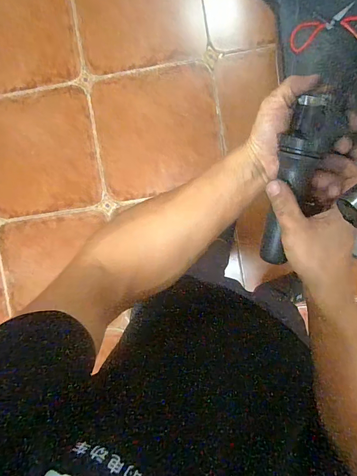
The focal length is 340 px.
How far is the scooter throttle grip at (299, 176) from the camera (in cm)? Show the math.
Edges: (322, 92), (265, 262)
Physical span ~ 17.3 cm
Span in the image = sqrt((322 - 265)**2 + (262 - 92)**2) = 179 px
Distance = focal length * physical span / span in the image = 340 * 17.3 / 179 = 32.9 cm
